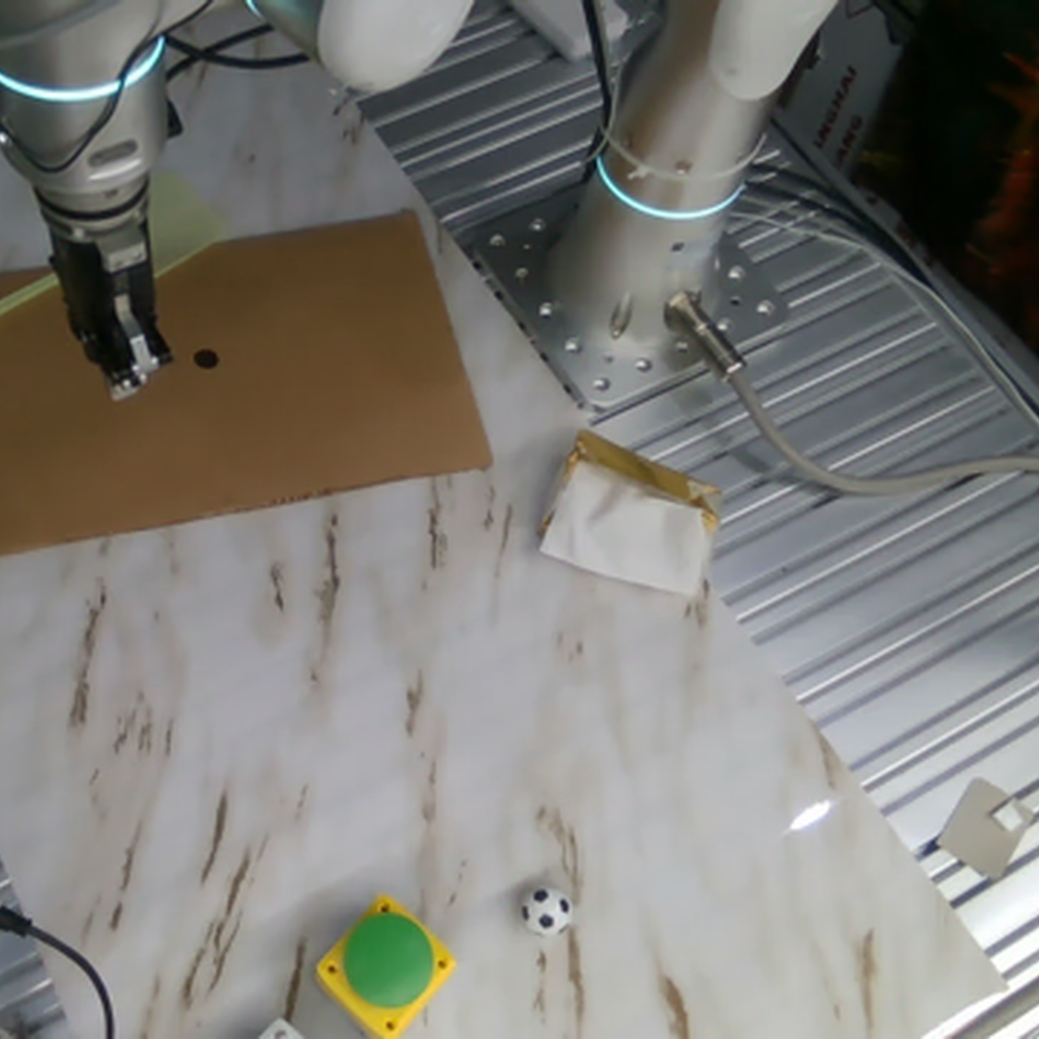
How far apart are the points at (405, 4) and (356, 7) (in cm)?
2.5
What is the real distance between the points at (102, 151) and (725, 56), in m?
0.47
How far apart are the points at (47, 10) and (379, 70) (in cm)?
16.3
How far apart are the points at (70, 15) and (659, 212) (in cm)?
58.9
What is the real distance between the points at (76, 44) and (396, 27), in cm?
16.0
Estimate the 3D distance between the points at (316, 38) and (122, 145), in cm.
13.9
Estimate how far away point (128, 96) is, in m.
0.71
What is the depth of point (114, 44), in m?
0.67
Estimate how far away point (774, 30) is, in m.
0.92
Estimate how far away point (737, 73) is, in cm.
94.8
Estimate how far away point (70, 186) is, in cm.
74.8
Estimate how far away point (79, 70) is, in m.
0.68
